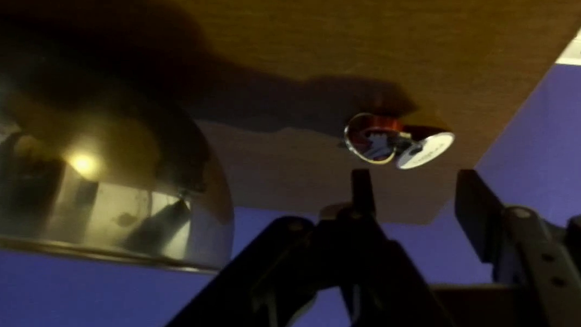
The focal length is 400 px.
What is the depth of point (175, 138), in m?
0.143
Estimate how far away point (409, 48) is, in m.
0.125
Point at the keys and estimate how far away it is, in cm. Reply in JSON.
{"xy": [378, 143], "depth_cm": 17.5}
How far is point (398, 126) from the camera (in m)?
0.170
